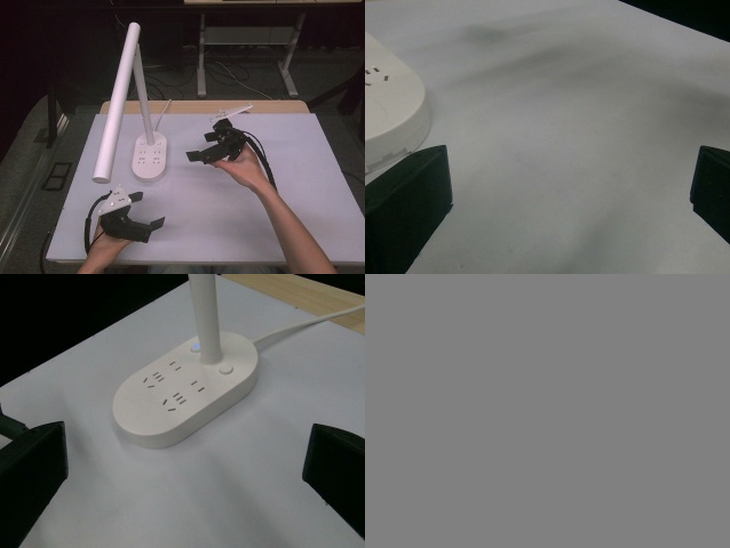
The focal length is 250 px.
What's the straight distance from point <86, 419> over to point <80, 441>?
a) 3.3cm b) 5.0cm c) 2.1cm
a)
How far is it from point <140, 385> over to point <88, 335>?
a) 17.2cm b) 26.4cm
b)
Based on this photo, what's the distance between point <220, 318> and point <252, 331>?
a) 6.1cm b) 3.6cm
a)
